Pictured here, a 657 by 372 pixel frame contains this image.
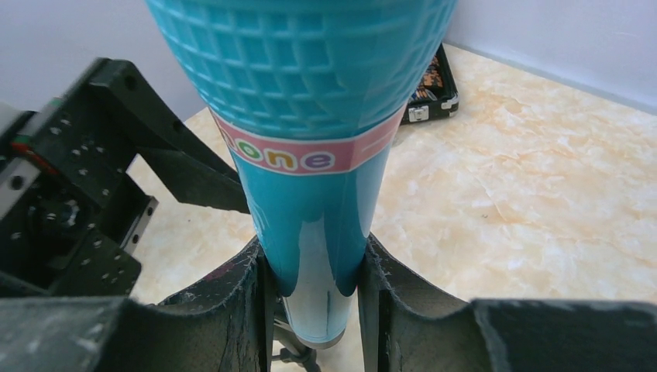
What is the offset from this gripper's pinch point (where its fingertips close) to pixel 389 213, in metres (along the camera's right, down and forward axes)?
(0.083, 0.012, 0.289)

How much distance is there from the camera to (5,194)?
13.4 centimetres

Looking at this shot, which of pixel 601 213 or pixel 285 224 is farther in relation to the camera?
pixel 601 213

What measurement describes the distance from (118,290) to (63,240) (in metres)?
0.044

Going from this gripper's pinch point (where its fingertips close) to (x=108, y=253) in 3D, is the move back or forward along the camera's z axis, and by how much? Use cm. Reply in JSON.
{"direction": "forward", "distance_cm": 3.0}

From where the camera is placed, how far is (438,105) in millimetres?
488

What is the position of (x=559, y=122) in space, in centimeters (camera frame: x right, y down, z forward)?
(32.0, -9.1, 46.0)

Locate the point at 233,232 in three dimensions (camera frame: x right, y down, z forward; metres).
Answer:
(-0.136, 0.064, 0.480)

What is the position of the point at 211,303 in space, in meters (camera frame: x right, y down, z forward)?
(-0.025, 0.024, 0.071)

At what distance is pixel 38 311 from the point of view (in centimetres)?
3.3

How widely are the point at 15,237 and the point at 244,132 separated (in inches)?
5.71

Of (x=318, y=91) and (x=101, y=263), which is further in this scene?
(x=101, y=263)

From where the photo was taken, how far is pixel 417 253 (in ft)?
1.301

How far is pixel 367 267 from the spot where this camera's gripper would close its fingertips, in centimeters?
4.8

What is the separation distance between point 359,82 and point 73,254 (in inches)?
6.80

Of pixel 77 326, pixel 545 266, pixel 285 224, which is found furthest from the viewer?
pixel 545 266

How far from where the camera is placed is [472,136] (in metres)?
0.483

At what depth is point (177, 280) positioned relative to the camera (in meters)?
0.454

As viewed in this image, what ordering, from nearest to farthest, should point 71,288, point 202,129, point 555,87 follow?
point 71,288, point 555,87, point 202,129

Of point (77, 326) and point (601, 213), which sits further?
point (601, 213)

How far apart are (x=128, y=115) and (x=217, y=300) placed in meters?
0.135

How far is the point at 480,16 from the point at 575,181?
0.344 meters

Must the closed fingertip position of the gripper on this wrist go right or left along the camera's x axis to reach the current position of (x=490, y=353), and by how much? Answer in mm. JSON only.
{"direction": "right", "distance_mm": 21}

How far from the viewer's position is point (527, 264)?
35.9 centimetres

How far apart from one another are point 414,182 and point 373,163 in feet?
1.304

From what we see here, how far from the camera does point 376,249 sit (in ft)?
0.372

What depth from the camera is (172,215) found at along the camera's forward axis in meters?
0.529
